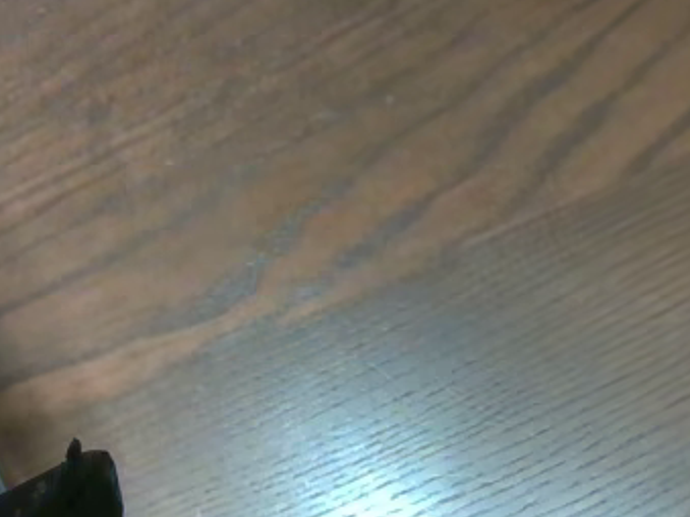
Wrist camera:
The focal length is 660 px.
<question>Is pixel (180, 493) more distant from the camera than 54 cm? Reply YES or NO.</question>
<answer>NO.</answer>
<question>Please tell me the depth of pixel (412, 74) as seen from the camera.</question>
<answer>24.1 cm.</answer>
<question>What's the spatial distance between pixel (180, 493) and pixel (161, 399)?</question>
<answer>3.9 cm.</answer>
